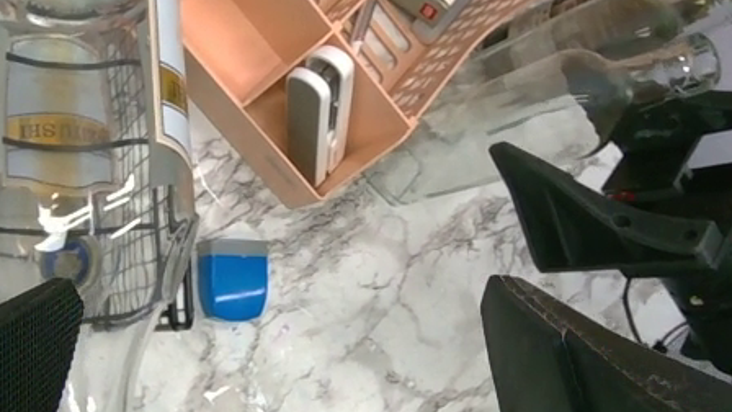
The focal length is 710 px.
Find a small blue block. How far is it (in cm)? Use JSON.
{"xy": [234, 278], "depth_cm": 45.2}
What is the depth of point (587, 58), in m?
0.448
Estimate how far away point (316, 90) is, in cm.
42.4
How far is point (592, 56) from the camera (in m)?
0.447
